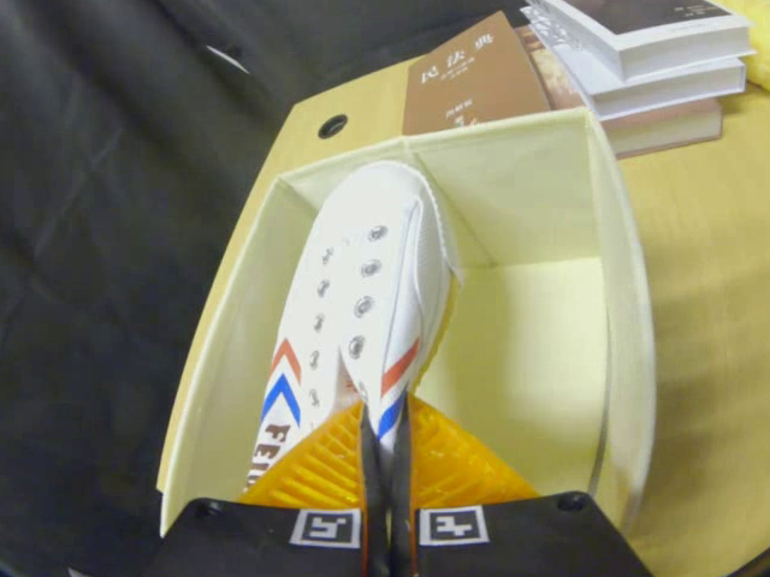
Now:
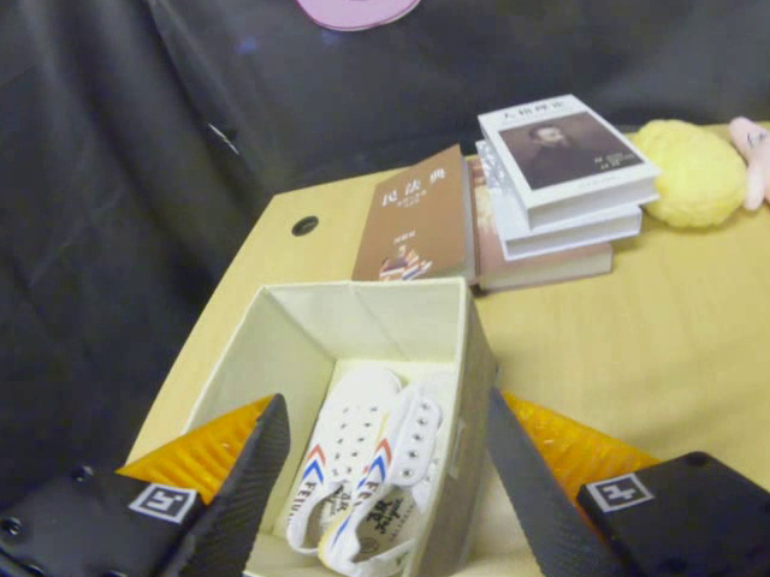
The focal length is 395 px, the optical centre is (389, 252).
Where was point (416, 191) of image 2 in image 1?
[462, 61]
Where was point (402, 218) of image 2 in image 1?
[450, 90]
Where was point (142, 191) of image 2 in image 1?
[145, 128]
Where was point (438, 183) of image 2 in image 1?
[487, 48]
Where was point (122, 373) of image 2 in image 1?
[155, 330]
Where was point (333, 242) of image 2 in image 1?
[370, 138]
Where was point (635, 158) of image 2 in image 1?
[719, 9]
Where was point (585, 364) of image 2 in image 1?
[721, 252]
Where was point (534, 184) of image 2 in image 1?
[615, 29]
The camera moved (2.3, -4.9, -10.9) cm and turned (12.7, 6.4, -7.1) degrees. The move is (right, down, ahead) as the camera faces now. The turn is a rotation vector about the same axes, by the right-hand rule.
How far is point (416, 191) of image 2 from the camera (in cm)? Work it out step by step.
In image 1: (462, 61)
Lens distortion: too large to triangulate
Depth ≈ 59.7 cm
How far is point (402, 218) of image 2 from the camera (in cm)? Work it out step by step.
In image 1: (450, 90)
Lens distortion: too large to triangulate
Depth ≈ 56.7 cm
